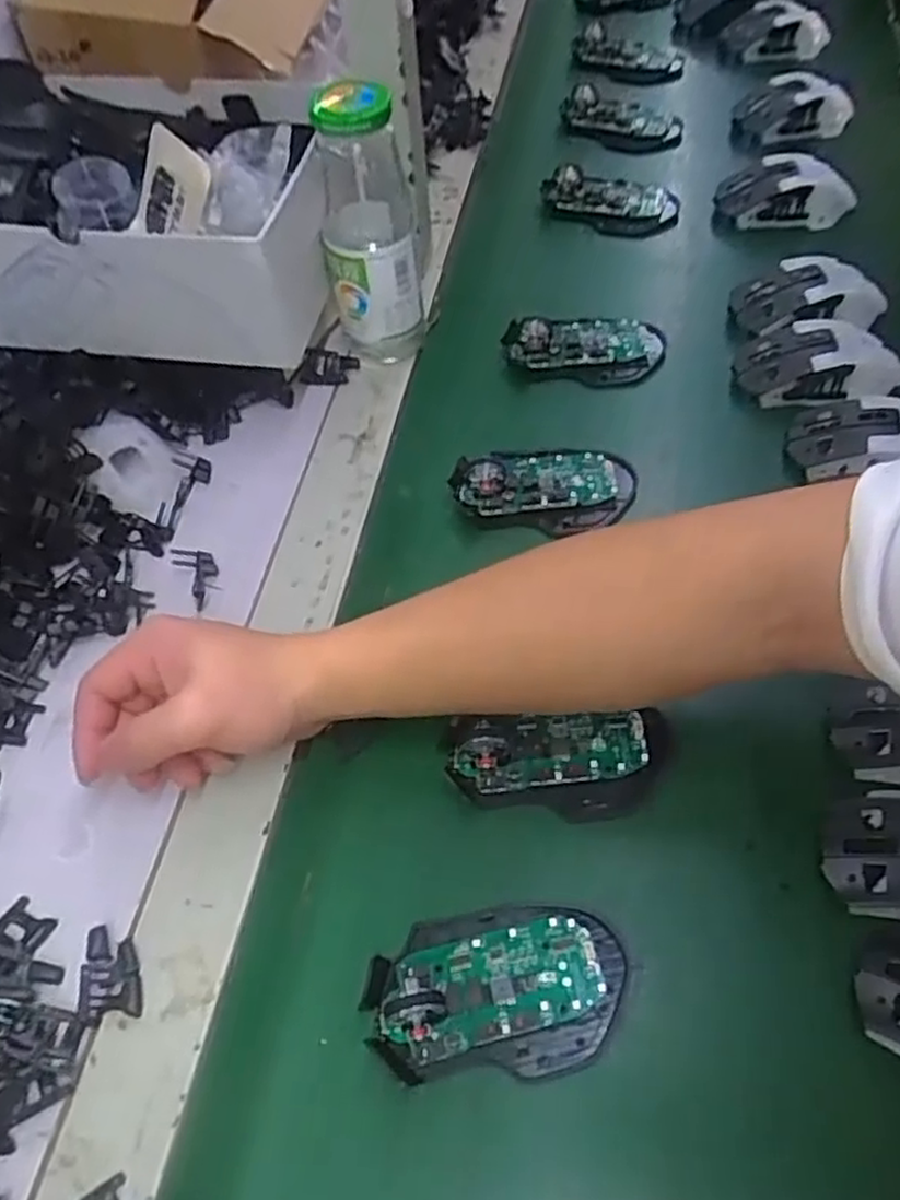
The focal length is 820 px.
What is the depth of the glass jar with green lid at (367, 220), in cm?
56.5
